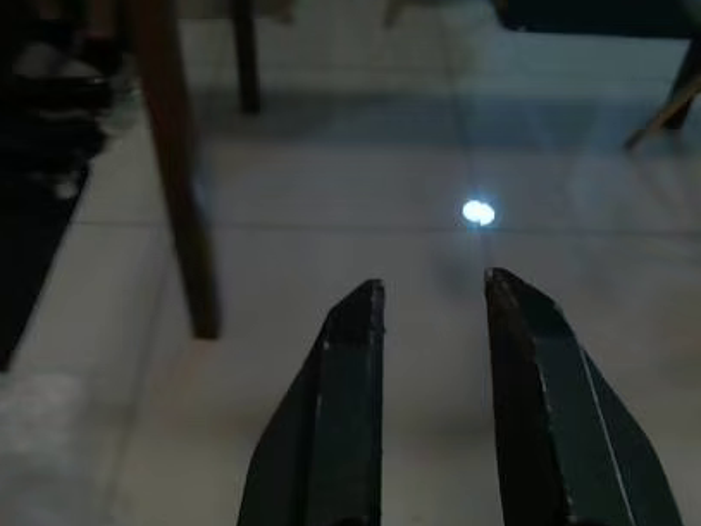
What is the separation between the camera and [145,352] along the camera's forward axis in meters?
1.02

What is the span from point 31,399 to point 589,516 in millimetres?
959

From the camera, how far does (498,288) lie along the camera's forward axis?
0.330ft

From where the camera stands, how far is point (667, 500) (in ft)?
0.23

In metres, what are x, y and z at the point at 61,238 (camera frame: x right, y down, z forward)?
(-0.467, -0.040, 1.148)

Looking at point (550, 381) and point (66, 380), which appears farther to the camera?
point (66, 380)

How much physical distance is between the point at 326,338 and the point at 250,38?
1.30m

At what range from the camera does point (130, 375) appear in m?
0.99

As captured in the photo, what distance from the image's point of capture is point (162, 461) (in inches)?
35.67

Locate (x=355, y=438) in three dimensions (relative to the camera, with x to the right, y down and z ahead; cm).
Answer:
(0.1, 1.9, 7.7)

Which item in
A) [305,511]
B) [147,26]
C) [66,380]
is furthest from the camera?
[66,380]

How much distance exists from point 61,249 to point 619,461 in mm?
1167

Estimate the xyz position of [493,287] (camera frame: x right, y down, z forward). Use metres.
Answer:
(0.021, 0.004, 0.104)

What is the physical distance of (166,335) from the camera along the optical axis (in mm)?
1036

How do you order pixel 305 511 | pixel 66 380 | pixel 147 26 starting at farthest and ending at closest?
pixel 66 380 > pixel 147 26 > pixel 305 511

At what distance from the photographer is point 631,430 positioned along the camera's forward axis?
7.7 cm

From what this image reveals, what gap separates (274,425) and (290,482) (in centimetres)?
1.2

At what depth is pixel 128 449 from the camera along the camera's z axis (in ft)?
3.00

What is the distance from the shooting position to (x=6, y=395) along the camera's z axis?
0.91 m

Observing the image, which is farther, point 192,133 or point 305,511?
point 192,133

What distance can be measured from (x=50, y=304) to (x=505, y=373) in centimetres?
107.7

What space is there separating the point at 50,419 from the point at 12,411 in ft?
0.15

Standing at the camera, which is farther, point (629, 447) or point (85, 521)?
point (85, 521)
